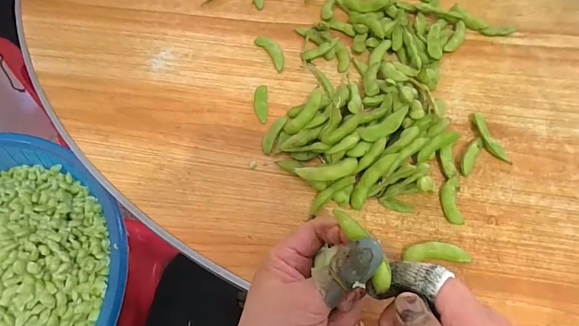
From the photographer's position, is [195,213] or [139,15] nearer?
[195,213]

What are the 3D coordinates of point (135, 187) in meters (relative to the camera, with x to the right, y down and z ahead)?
(-0.140, 0.023, 0.322)

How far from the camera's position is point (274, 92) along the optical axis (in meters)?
0.38

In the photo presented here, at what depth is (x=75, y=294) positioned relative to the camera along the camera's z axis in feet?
1.28

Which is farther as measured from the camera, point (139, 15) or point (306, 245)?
point (139, 15)

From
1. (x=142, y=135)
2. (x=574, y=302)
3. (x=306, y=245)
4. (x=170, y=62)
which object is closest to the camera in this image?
(x=306, y=245)

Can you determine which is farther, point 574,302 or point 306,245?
point 574,302

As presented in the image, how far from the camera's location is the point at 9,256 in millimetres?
376

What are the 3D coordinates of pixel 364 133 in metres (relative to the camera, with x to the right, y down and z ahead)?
(0.066, -0.026, 0.322)

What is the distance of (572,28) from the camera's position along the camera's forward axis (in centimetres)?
42.7

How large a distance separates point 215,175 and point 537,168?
0.30 meters

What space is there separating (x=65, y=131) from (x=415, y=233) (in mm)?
344

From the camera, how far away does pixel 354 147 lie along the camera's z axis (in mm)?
321

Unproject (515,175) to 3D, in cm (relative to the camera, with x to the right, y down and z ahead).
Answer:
(20.8, 1.2, 33.7)

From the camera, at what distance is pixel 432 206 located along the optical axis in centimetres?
32.0

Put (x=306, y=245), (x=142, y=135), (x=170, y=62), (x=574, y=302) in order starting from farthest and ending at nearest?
1. (x=170, y=62)
2. (x=142, y=135)
3. (x=574, y=302)
4. (x=306, y=245)

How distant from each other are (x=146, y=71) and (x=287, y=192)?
0.20m

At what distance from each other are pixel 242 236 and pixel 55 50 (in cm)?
30.5

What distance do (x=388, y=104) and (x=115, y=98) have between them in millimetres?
273

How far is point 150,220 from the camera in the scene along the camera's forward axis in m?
0.31

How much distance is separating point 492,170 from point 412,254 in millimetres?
120

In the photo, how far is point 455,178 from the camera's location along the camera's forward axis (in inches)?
12.97

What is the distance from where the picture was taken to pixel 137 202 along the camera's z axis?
314mm
